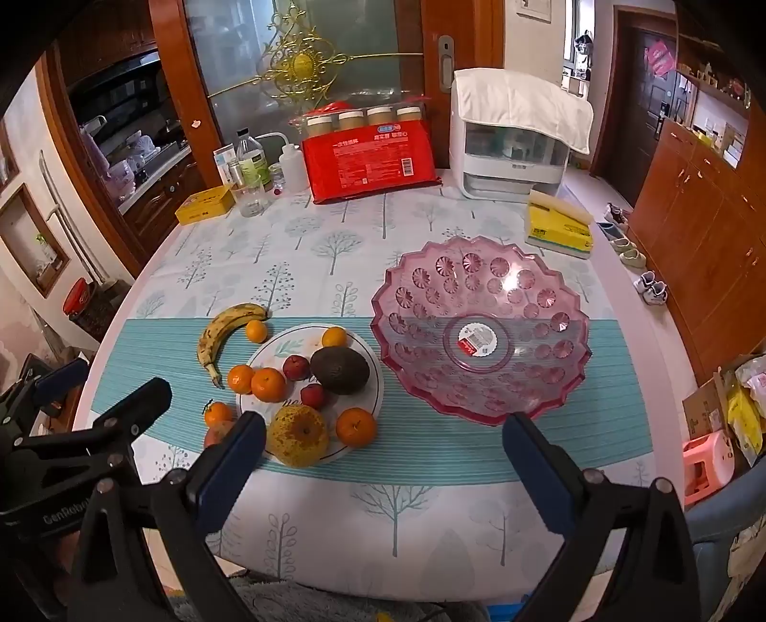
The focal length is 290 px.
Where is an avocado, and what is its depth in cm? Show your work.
Location: (341, 370)
Edge pixels: (322, 386), (357, 351)
Size in the image = √((357 − 322)² + (386 − 351)²) = 49 px
True size ≈ 5.7 cm
Depth = focal length × true size ÷ size in the image = 290 × 5.7 ÷ 49 = 33.7 cm
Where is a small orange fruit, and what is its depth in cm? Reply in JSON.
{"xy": [269, 385], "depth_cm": 33.4}
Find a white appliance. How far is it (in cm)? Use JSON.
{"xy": [514, 126], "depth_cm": 39.9}
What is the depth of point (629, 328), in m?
0.368
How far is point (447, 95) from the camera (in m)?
0.533
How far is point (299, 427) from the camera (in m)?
0.285
